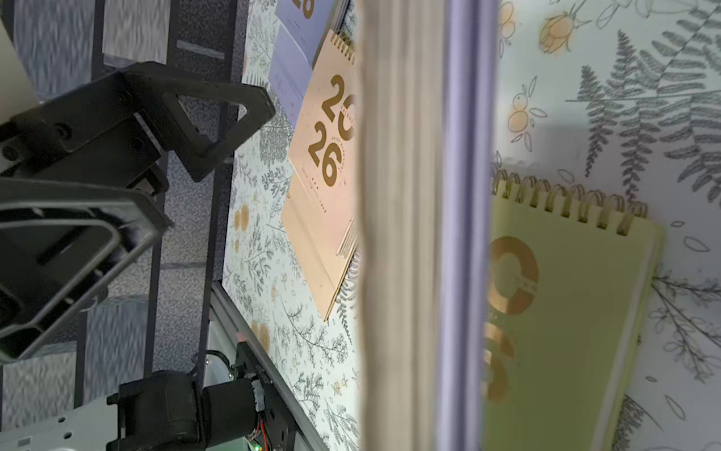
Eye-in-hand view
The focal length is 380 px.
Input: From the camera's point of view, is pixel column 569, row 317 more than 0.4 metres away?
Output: No.
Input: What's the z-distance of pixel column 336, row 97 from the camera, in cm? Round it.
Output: Maybe 34 centimetres.
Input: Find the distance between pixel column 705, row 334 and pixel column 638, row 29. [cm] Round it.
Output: That's roughly 12 centimetres.
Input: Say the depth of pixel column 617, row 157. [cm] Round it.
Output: 15 centimetres from the camera.
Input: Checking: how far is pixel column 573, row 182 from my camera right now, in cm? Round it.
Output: Depth: 17 centimetres.
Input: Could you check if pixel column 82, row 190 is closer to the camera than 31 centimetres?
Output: Yes.
